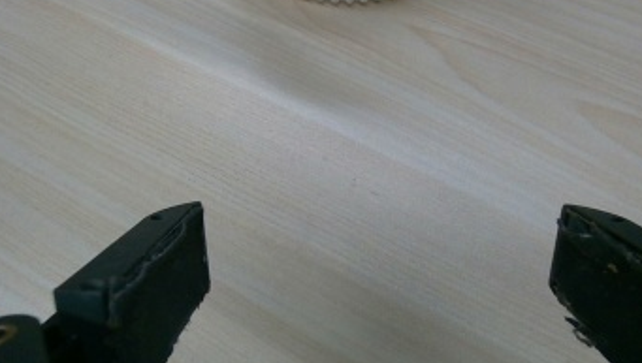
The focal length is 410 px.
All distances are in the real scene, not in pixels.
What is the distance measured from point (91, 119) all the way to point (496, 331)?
0.662 ft

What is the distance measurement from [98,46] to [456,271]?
0.671 ft

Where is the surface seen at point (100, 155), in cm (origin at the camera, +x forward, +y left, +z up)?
(19.2, 10.0, 1.2)

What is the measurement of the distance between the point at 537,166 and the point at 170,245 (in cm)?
15.8

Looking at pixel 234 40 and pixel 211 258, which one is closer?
pixel 211 258

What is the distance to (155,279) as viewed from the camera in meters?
0.07

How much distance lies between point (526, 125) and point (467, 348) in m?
0.10

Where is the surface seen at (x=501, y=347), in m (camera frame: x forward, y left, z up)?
(0.150, -0.069, -0.063)

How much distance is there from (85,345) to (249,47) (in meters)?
0.17

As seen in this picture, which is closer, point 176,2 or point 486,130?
point 486,130

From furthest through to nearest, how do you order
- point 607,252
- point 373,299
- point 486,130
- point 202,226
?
point 486,130 → point 373,299 → point 202,226 → point 607,252

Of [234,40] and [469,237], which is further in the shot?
[234,40]

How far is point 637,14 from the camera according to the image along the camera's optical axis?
201 millimetres

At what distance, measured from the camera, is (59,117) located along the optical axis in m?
0.20

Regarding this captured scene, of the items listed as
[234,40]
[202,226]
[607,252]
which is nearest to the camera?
[607,252]

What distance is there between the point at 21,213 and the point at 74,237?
0.092 ft

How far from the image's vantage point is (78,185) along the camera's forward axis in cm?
18.8

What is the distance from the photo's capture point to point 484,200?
6.75 inches

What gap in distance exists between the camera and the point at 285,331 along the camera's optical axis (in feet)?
0.52

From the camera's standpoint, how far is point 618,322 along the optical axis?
2.74 inches

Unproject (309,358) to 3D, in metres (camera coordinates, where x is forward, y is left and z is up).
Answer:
(0.154, 0.004, -0.068)

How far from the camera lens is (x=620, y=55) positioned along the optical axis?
19.3 cm

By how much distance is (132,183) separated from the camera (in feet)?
0.61
